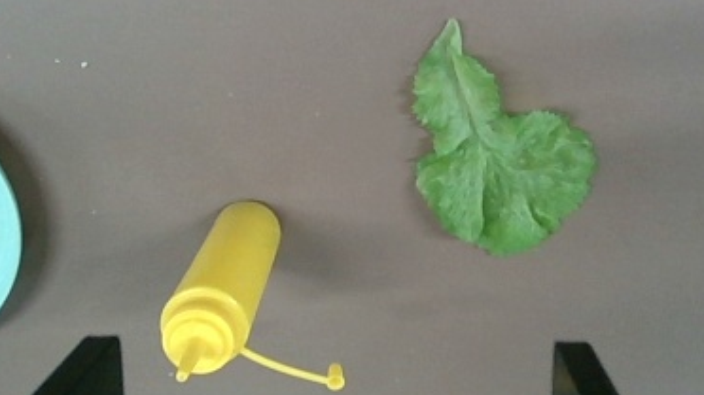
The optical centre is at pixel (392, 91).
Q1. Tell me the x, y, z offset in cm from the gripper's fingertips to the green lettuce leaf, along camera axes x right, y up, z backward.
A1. 8.8, 0.2, -34.6

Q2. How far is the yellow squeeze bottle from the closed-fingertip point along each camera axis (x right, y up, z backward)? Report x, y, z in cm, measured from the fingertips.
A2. -8.5, -5.7, -21.7

